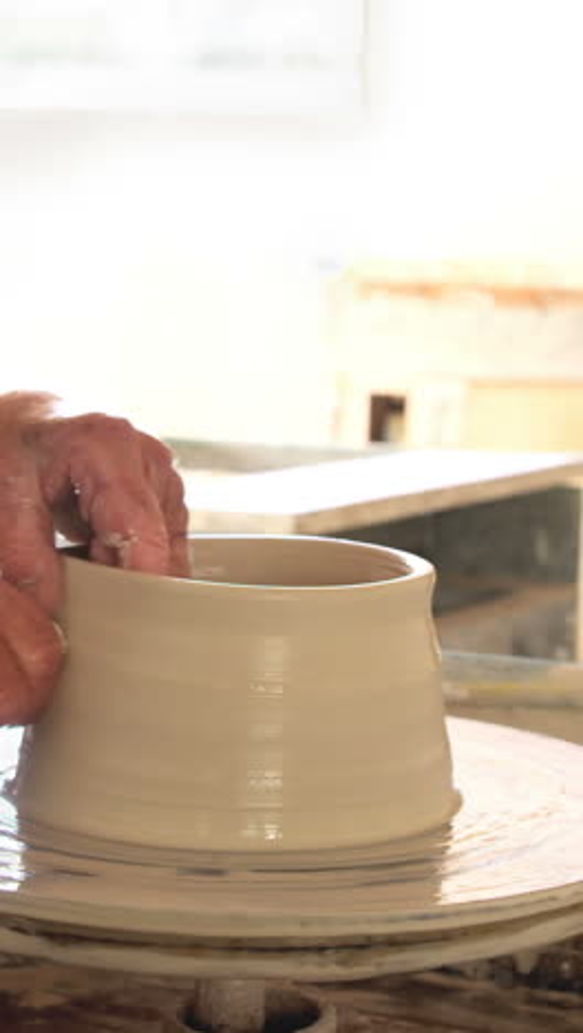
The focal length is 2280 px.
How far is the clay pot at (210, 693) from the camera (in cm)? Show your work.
Edge pixels: (22, 743), (450, 743)
Real size ≈ 18.8 cm
Size in pixels = 450 - 22 = 428 px
Distance from the camera = focal length × real size / size in pixels = 2280 × 18.8 / 428 = 100.1 cm
